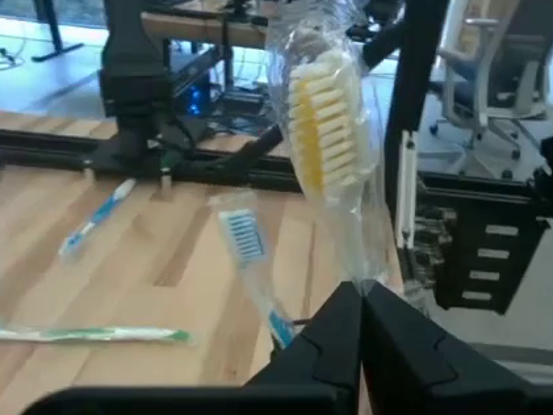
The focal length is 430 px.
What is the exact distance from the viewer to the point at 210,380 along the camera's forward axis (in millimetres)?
340

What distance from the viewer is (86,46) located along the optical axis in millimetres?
4553

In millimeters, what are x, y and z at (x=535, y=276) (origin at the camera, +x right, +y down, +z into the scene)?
(1174, 312, 1797)

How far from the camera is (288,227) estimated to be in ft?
1.744

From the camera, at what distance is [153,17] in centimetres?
180.6

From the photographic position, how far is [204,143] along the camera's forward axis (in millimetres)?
729

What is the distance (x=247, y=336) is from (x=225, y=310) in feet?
0.129

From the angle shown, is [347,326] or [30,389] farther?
[30,389]

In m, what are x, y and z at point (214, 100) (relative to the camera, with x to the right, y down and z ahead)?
(-0.389, -0.691, 2.836)

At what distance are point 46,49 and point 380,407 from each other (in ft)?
16.287

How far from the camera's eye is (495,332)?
1509 millimetres

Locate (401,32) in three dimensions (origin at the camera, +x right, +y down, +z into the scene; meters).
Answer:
(0.145, -0.203, 0.485)

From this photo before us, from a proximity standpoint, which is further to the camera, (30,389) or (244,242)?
(30,389)

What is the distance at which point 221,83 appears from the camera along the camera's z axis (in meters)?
3.052

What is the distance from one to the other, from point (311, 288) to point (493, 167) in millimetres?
2580

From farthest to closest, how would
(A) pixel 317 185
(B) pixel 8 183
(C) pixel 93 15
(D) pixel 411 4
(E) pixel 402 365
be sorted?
(C) pixel 93 15, (B) pixel 8 183, (D) pixel 411 4, (A) pixel 317 185, (E) pixel 402 365

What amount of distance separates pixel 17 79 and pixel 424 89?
3.978m

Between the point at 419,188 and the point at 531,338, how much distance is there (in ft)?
4.204

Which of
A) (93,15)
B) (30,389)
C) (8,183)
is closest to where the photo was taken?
(30,389)

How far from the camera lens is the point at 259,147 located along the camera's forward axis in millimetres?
586

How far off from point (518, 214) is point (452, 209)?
92 millimetres

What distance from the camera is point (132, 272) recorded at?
451 mm

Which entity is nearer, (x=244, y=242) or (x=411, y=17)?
(x=244, y=242)
